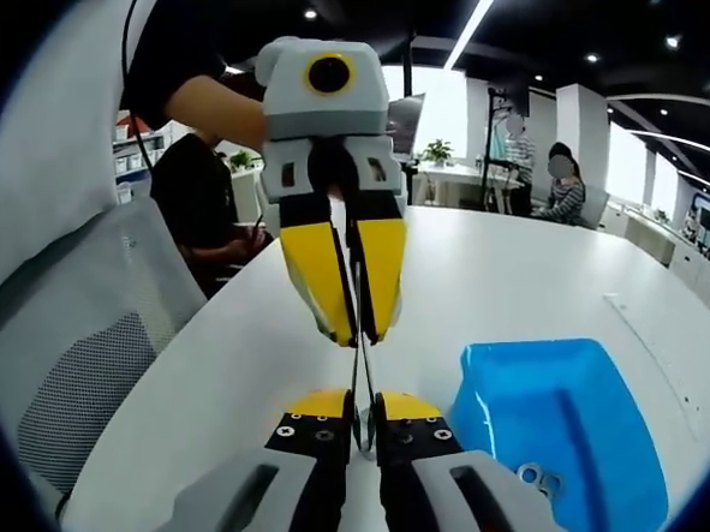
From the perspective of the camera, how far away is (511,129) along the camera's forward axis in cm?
142.4

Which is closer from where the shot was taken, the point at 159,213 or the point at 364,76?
the point at 364,76

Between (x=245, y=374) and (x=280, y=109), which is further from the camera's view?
(x=245, y=374)

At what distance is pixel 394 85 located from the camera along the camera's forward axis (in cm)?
344.4

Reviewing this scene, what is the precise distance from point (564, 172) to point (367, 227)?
85.38 inches

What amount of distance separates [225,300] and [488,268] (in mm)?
367

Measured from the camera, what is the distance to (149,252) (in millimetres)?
227

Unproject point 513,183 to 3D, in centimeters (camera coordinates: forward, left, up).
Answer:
(183.9, -138.5, 75.1)

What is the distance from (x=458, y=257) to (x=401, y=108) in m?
0.676

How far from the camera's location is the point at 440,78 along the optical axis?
3260mm

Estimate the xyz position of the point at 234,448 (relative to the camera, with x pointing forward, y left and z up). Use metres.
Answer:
(0.122, 0.081, -0.119)

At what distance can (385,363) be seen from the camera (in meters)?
0.196

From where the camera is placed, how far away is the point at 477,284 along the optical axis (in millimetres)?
304

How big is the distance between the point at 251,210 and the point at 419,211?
10.060ft

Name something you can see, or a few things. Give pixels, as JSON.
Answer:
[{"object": "thin metal tweezers", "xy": [362, 386]}]

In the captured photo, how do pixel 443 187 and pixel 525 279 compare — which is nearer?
pixel 525 279

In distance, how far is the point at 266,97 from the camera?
122 millimetres

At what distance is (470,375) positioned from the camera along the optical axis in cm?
12.1
